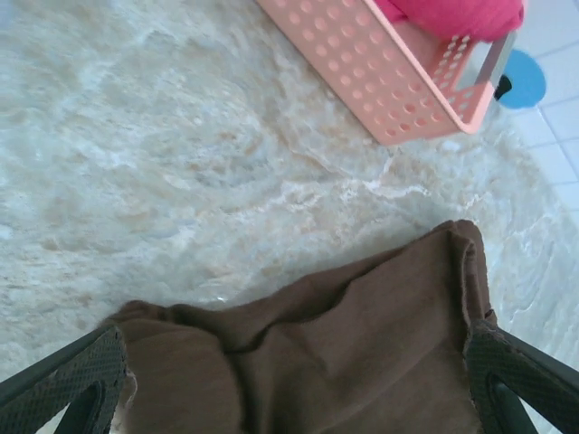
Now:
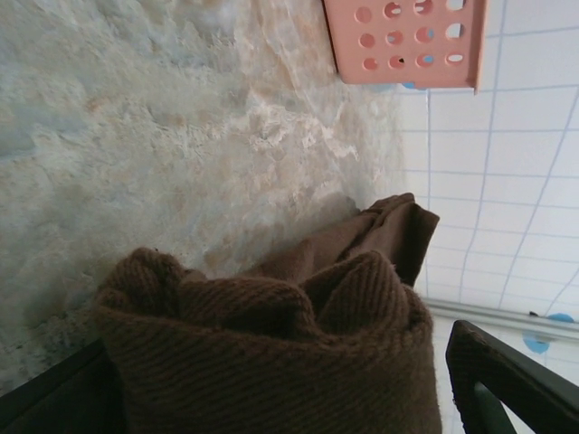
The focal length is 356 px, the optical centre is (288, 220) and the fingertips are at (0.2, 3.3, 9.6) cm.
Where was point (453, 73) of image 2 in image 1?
[443, 125]
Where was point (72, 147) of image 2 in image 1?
[191, 229]
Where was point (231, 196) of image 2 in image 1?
[276, 238]
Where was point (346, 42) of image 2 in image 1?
[369, 123]
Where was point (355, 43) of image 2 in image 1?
[375, 123]
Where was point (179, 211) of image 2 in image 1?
[242, 248]
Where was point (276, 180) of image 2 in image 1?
[315, 225]
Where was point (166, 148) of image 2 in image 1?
[231, 222]
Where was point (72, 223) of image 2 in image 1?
[193, 256]
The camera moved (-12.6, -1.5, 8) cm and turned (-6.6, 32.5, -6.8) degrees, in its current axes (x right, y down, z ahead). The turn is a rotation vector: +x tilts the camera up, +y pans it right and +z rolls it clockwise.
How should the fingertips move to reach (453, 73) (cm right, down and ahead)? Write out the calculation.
In image 1: (443, 125)
Lens distortion: small
With the camera's turn undone = (443, 125) rotated by (6.6, -32.5, 6.8) degrees = (246, 95)
Shift in x = 246 - 453 = -207 px
Pixels from centre = 246 - 288 = -42 px
Depth = (focal length * move right - pixels from centre * move ahead) / shift = (356 * (-12.6) - (-42) * 8) / (-207) = (-4485.6 - (-336)) / (-207) = -4149.6 / (-207) = 20.0 cm
Right of the camera = (x - centre x) * depth / focal length = (453 - 288) * 20.0 / 356 = 9.3 cm
Down from the camera = (y - centre y) * depth / focal length = (73 - 220) * 20.0 / 356 = -8.3 cm
From the fingertips = (right, down, depth) - fingertips = (9.3, -8.3, 20.0) - (0.2, 3.3, 9.6) = (9.1, -11.6, 10.4) cm
Would closing now pinch that exact spot? no
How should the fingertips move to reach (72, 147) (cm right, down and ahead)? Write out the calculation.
In image 1: (191, 229)
Lens distortion: small
With the camera's turn undone = (191, 229) rotated by (6.6, -32.5, 6.8) degrees = (-103, 149)
Shift in x = -103 - 72 = -175 px
Pixels from centre = -103 - 288 = -391 px
Depth = (focal length * move right - pixels from centre * move ahead) / shift = (356 * (-12.6) - (-391) * 8) / (-175) = (-4485.6 - (-3128)) / (-175) = -1357.6 / (-175) = 7.8 cm
Right of the camera = (x - centre x) * depth / focal length = (72 - 288) * 7.8 / 356 = -4.7 cm
Down from the camera = (y - centre y) * depth / focal length = (147 - 220) * 7.8 / 356 = -1.6 cm
From the fingertips = (right, down, depth) - fingertips = (-4.7, -1.6, 7.8) - (0.2, 3.3, 9.6) = (-4.9, -4.9, -1.8) cm
Would closing now pinch that exact spot? no
